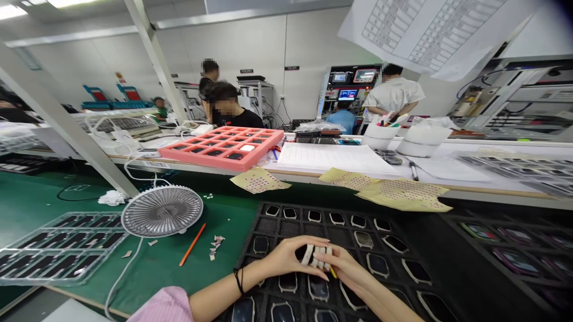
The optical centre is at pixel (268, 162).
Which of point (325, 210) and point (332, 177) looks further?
point (325, 210)

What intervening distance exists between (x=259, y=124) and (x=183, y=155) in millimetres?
903

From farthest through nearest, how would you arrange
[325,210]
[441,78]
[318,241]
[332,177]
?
[325,210], [332,177], [318,241], [441,78]

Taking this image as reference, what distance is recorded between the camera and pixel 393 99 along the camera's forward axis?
163.5 cm

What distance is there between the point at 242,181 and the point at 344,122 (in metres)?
2.31

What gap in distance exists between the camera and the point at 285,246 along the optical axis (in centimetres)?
29.7

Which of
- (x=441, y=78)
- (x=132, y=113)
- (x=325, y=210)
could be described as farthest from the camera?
(x=132, y=113)

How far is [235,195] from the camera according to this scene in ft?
2.14

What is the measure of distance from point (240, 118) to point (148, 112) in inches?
24.12

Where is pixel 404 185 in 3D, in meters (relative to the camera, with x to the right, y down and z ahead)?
(0.319, 0.073, 0.334)

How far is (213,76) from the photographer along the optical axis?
1.67 m

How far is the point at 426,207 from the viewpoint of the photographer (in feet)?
1.16

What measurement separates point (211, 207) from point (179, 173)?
0.43 metres

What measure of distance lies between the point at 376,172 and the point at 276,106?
324.7 centimetres

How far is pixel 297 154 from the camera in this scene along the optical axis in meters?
0.45

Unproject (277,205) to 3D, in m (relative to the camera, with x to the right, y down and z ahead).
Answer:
(0.034, 0.206, 0.515)

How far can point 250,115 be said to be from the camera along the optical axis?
118.5cm

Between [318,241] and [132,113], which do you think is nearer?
[318,241]

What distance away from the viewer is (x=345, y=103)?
211.1cm

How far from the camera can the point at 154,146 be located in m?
0.51

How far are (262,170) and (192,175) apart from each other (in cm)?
59.5

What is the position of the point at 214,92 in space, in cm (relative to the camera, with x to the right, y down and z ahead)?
(-34.6, -59.2, 91.5)

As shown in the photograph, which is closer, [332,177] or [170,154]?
[332,177]
